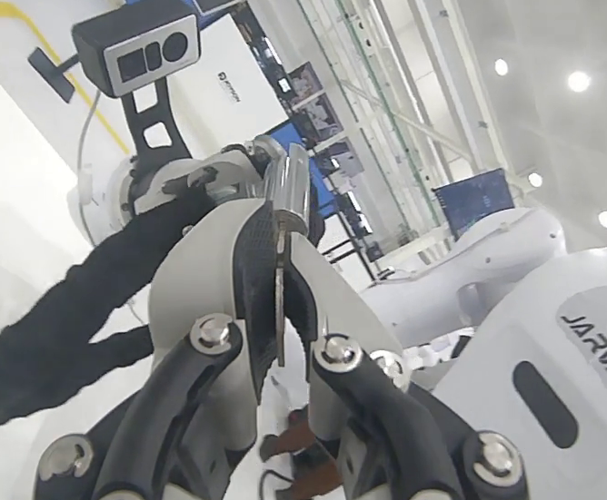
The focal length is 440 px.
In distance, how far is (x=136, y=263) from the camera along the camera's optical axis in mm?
188

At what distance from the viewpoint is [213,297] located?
0.104 metres

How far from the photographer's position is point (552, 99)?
443.9cm

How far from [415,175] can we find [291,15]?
2557mm

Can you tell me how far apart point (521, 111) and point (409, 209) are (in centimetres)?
179.2

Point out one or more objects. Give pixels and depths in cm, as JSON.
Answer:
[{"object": "flat silver metal key", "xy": [277, 295], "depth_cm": 12.0}, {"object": "silver keyhole cylinder", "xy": [285, 184], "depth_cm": 16.3}]

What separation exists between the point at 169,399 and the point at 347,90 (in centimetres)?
590.6

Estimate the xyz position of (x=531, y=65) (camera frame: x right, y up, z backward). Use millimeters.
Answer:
(2304, 1868, -4384)

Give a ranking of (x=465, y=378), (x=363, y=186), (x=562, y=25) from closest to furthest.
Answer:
1. (x=465, y=378)
2. (x=562, y=25)
3. (x=363, y=186)

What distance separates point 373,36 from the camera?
5082 millimetres

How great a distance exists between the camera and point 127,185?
0.304 m

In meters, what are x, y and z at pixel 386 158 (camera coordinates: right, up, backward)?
(1.110, 1.224, -5.828)

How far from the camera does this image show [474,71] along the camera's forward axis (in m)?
4.586

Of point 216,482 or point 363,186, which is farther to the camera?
point 363,186

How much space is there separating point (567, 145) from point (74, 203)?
5.336 meters

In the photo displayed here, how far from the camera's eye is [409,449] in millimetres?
72

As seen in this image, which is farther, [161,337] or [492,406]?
[492,406]

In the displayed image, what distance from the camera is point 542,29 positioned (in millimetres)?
4056
